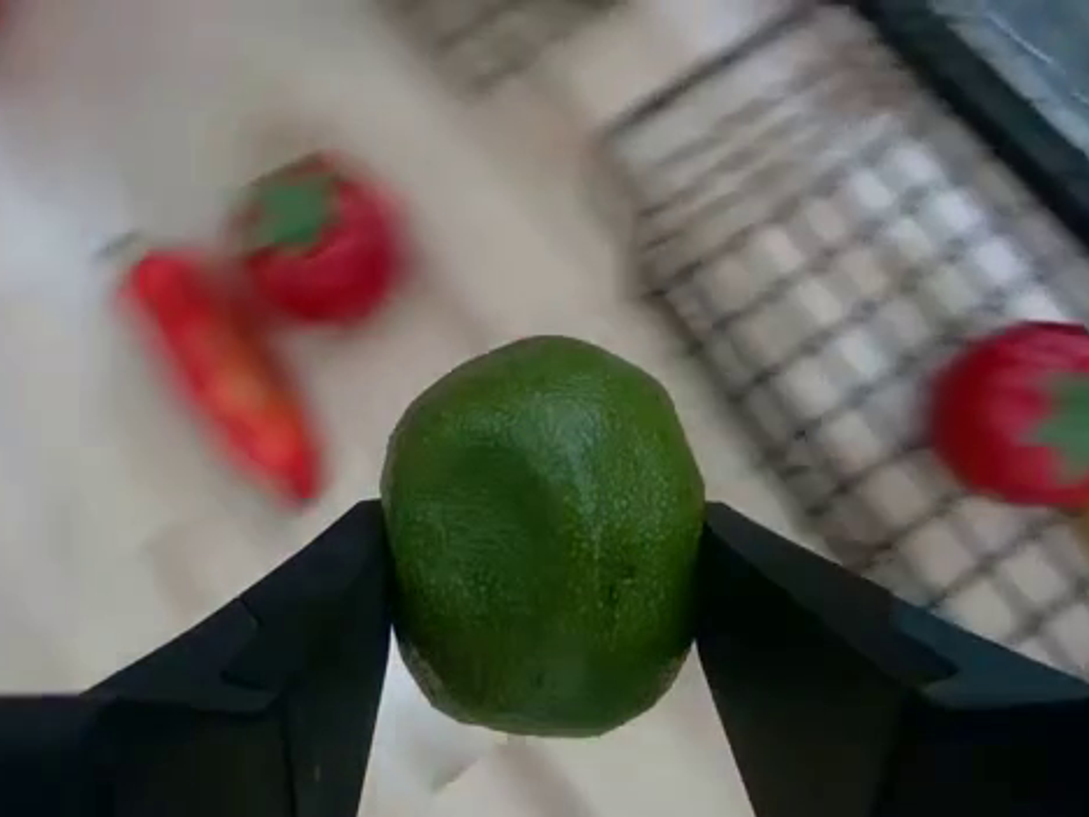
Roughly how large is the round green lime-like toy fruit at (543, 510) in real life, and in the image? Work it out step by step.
Real span ≈ 4.9 cm
Opposite edges: (525, 340), (568, 735)
Span in pixels = sqrt((568 - 525)^2 + (735 - 340)^2) = 397 px
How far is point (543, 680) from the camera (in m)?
0.09
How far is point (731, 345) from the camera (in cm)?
32.7
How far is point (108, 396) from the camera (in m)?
0.33
